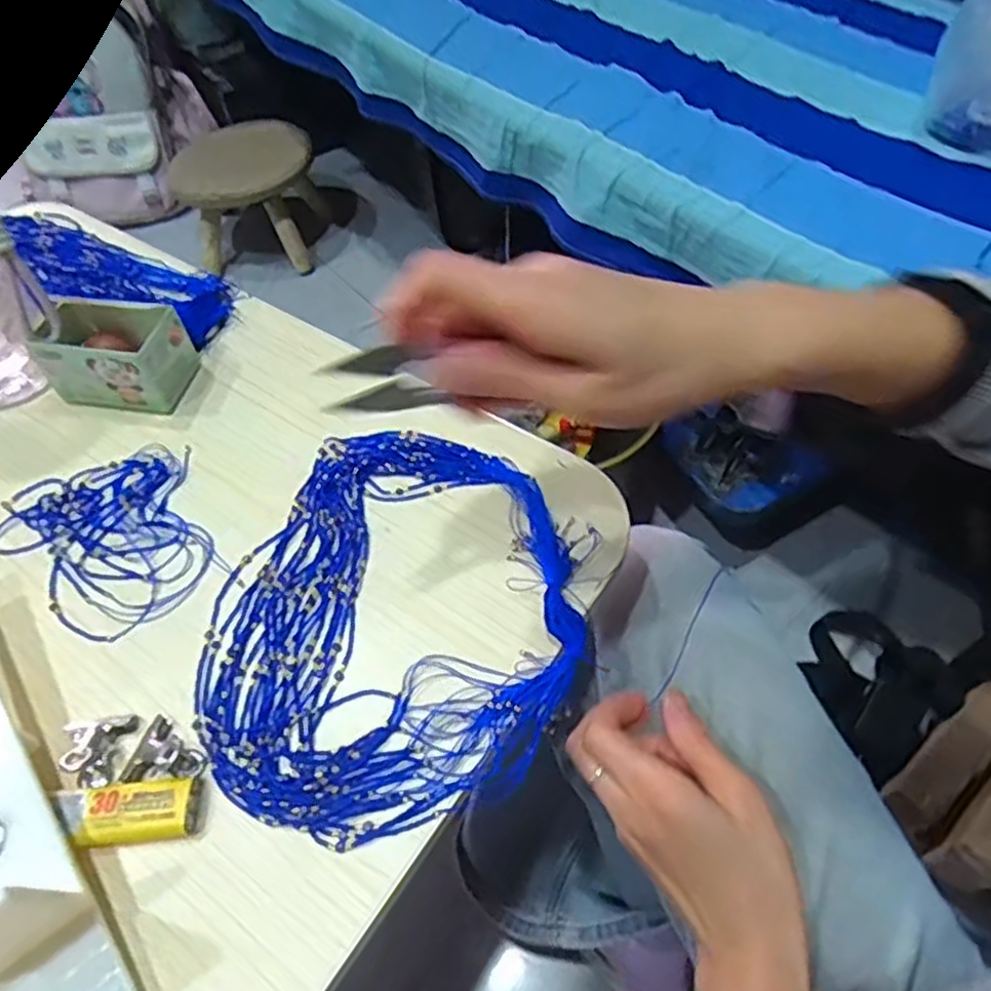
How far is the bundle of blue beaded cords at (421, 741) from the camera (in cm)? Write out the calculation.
Endpoints: (390, 431), (390, 838)
True span ≈ 19.9 cm
Apparent span = 838 − 431 = 407 px
Focal length ≈ 710 px
Distance = focal length × true span ÷ apparent span = 710 × 19.9 ÷ 407 = 34.7 cm
